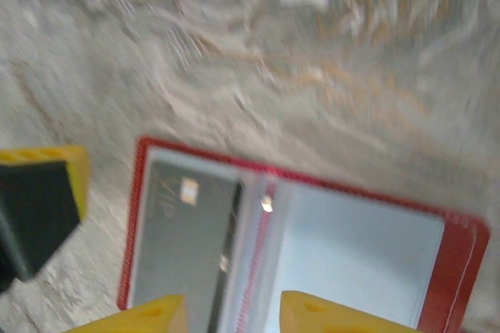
> In the photo, does the dark grey credit card @ column 180, row 249 lie right or left of the card holder @ column 458, row 272?
A: right B: left
B
> With respect to the card holder @ column 458, row 272, where is the dark grey credit card @ column 180, row 249 in depth from the camera: closer or farther?
A: farther B: closer
A
